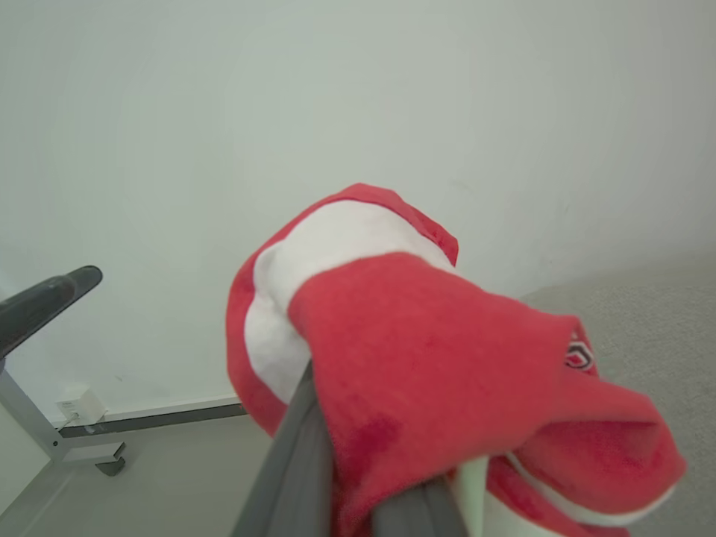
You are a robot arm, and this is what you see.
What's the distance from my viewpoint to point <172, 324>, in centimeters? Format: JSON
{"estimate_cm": 81.4}
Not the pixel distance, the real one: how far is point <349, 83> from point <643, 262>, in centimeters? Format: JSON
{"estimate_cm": 59.5}
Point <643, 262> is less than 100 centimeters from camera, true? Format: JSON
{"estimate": true}
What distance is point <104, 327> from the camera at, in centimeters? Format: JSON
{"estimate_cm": 83.9}
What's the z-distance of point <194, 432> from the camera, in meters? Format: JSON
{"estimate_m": 0.892}
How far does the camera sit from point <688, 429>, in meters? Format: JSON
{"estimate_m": 0.217}
